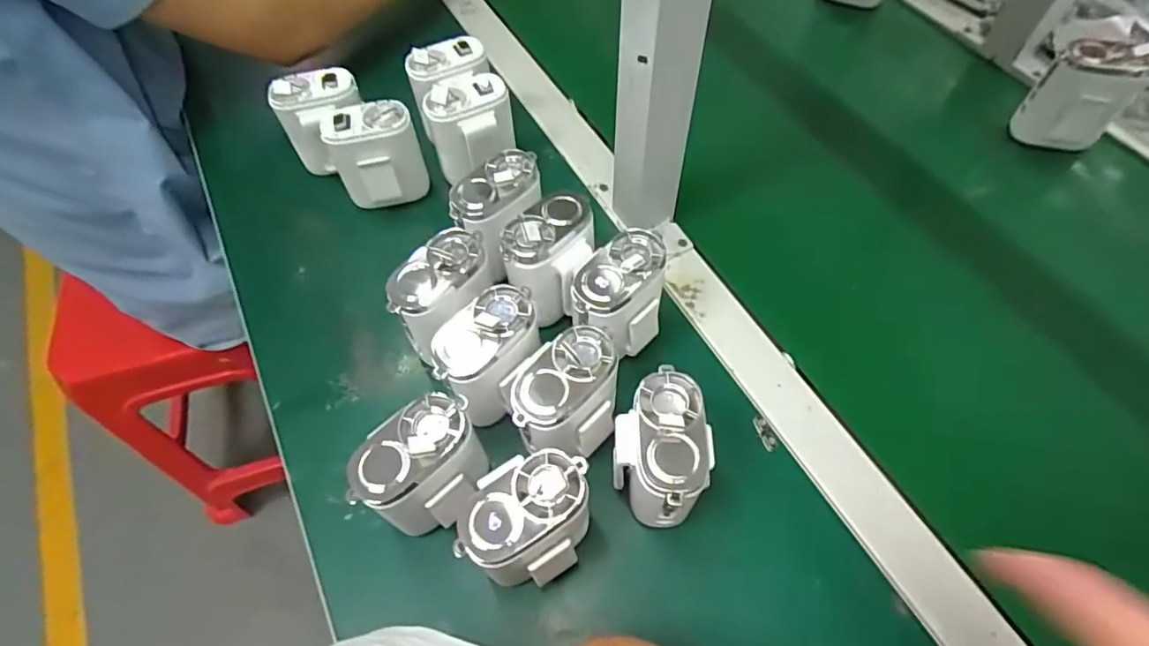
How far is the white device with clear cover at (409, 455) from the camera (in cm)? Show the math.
Opposite edges: (462, 399), (382, 518)
Physical size ≈ 8.3 cm
Size in pixels = √((462 - 382)² + (518 - 399)²) = 143 px
Focal length ≈ 580 px
Depth = focal length × physical size / size in pixels = 580 × 8.3 / 143 = 33.7 cm
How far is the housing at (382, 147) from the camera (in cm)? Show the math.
Opposite edges: (360, 103), (391, 206)
Physical size ≈ 8.8 cm
Size in pixels = √((391 - 360)² + (206 - 103)²) = 108 px
Depth = focal length × physical size / size in pixels = 580 × 8.8 / 108 = 47.3 cm
